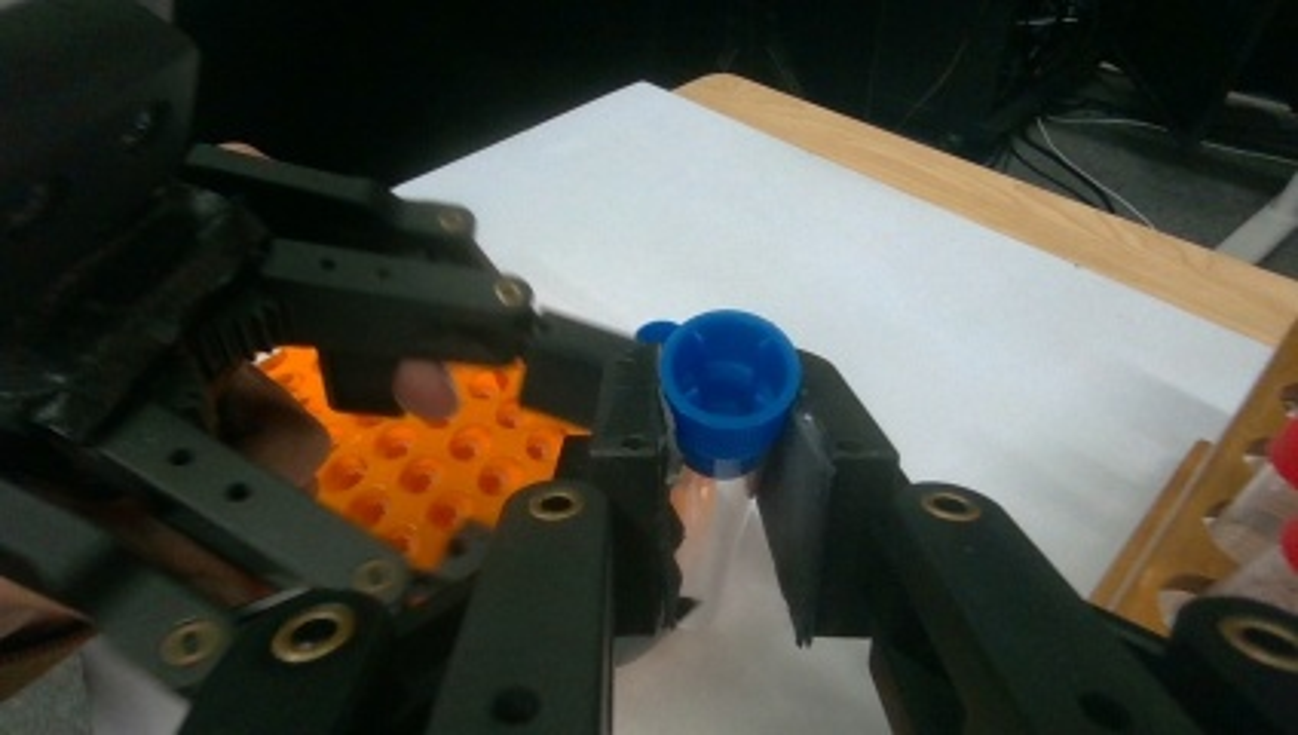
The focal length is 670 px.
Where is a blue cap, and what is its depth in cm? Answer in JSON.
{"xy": [727, 369], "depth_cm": 9.7}
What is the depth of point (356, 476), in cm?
26.2
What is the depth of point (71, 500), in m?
0.101
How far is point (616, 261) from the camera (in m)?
0.421
